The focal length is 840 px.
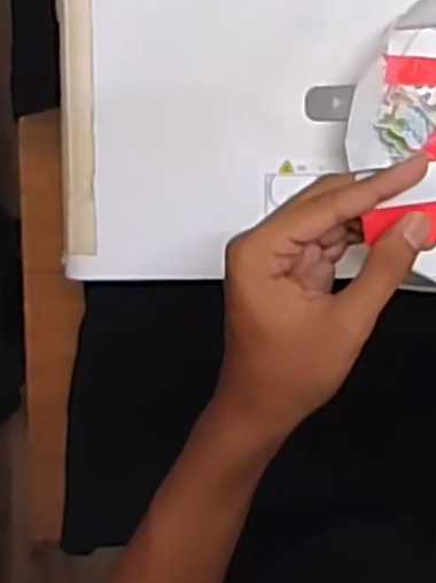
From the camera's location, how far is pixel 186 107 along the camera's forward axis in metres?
0.603

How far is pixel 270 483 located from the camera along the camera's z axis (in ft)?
2.510

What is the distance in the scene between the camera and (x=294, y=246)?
392 mm

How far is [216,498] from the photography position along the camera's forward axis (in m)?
0.411

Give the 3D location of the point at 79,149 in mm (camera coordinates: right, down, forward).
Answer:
(-97, -101, 623)

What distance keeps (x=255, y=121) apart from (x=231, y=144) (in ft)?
0.076

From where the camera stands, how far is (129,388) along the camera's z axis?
77.6cm

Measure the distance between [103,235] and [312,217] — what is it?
0.858 feet

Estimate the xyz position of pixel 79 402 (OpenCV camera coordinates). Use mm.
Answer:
(-120, 98, 763)

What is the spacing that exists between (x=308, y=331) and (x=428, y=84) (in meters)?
0.253

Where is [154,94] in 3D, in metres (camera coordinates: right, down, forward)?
(-0.043, -0.138, 0.607)

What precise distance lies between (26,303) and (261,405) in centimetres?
44.4

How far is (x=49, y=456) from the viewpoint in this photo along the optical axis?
0.771 meters

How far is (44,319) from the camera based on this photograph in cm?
78.0

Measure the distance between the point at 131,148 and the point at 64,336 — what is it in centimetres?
21.7

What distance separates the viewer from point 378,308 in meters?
0.384

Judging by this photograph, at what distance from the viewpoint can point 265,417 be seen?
15.69 inches
